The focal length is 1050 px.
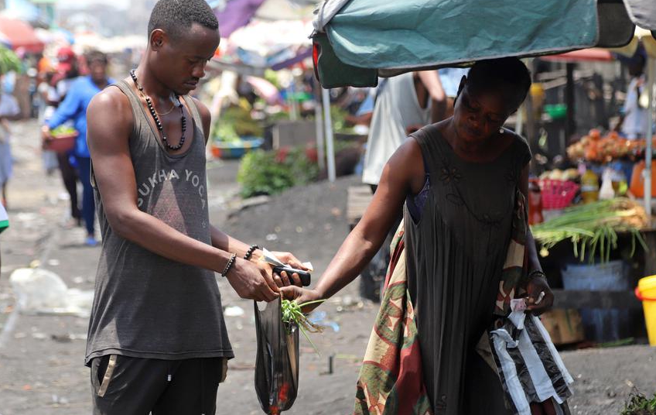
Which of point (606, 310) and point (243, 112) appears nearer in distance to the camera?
point (606, 310)

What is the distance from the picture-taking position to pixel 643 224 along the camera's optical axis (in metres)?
7.36

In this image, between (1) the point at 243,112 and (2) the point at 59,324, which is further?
(1) the point at 243,112

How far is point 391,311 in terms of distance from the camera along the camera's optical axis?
13.2 feet

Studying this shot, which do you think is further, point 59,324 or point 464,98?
point 59,324

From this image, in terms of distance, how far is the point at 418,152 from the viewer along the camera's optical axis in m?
3.94

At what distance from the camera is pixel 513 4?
10.3 feet

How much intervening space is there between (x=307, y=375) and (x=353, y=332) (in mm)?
1391

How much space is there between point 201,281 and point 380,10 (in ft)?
3.60

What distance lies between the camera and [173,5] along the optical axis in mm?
3451

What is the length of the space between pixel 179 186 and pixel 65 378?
4579 mm

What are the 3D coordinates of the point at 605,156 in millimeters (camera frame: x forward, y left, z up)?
(8184, -2144, 391)

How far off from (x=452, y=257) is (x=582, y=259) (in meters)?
3.56

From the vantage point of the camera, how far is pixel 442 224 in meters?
3.90

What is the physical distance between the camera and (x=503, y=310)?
405cm

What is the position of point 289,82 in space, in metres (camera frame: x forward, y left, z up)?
(32.97, 1.20, 3.90)

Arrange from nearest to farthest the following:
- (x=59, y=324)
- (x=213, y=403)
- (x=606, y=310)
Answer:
(x=213, y=403) < (x=606, y=310) < (x=59, y=324)

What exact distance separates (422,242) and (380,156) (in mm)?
4555

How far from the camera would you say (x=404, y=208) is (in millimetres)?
4056

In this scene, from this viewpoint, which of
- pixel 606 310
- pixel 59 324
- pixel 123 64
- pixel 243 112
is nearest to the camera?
pixel 606 310

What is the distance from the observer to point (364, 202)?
377 inches

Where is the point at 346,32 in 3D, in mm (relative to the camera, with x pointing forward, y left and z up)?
(3433, -59, 567)

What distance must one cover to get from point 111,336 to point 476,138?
1.49 metres
